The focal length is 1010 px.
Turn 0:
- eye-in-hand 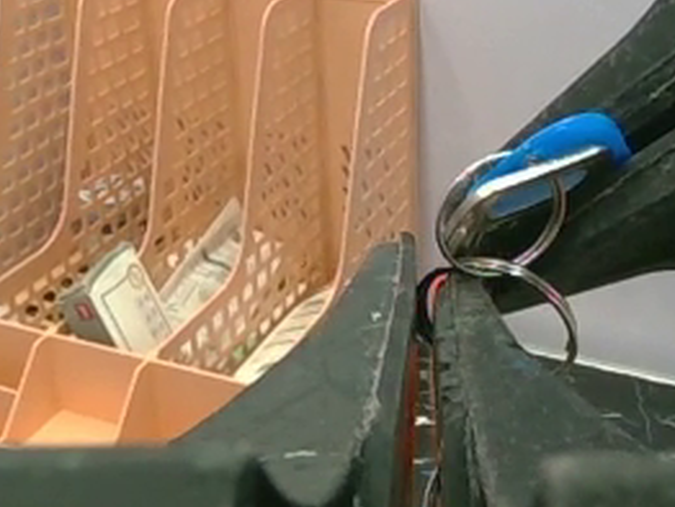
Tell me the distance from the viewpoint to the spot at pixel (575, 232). 13.7 centimetres
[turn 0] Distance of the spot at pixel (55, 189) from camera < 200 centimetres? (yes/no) Yes
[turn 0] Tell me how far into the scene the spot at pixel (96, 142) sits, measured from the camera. 82.7 centimetres
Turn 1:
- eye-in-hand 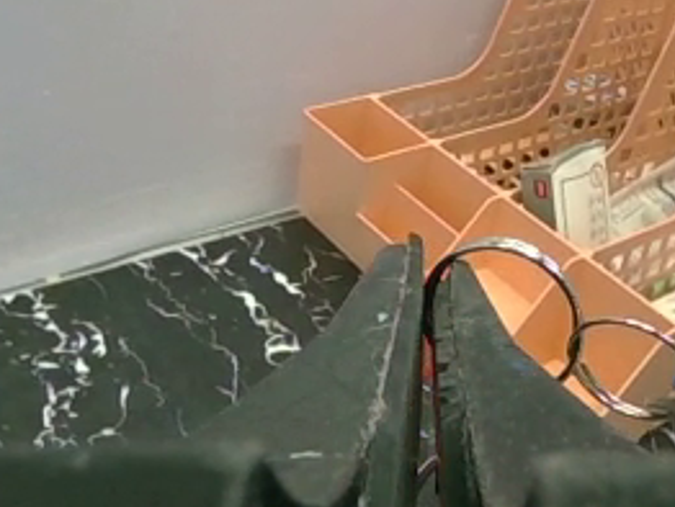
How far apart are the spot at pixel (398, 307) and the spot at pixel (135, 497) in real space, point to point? 8.6 centimetres
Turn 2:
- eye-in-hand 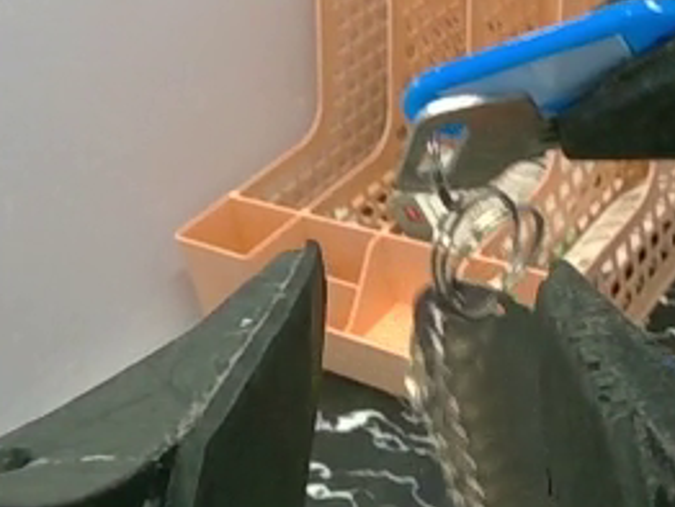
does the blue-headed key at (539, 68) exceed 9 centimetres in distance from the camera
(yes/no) Yes
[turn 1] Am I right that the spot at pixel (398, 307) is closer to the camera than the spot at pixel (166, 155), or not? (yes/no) Yes
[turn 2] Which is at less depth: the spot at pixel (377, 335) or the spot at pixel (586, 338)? The spot at pixel (586, 338)
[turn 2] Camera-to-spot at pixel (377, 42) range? 89.3 centimetres
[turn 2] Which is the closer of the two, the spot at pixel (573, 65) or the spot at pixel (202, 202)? The spot at pixel (573, 65)
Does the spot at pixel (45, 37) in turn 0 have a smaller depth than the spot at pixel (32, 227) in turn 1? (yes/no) No
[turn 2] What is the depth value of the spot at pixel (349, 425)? 70.4 centimetres
